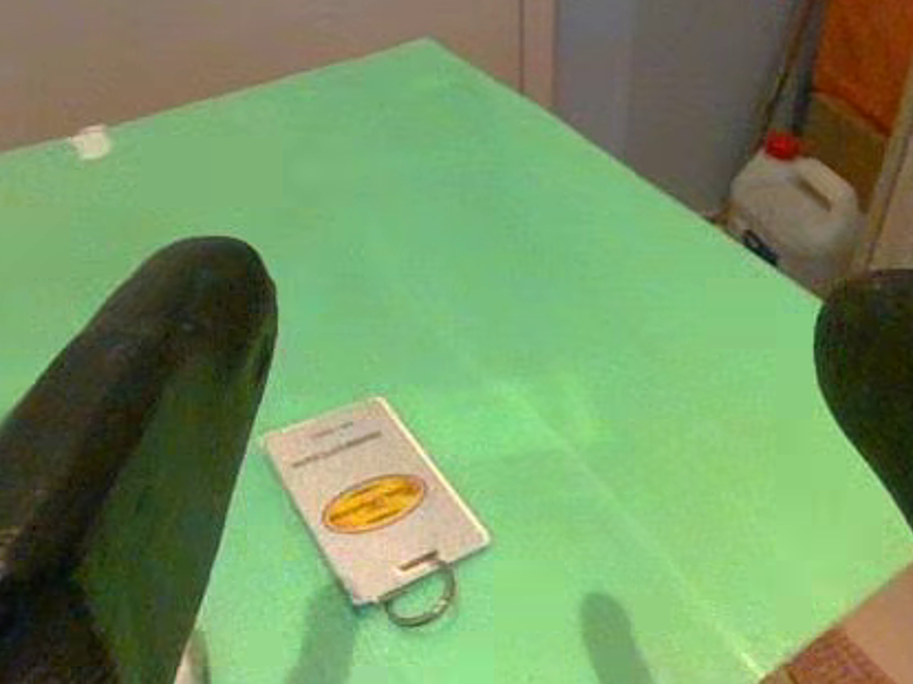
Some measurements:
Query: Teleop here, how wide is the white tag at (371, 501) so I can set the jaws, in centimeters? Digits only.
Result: 4.6
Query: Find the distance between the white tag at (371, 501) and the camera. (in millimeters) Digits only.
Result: 296
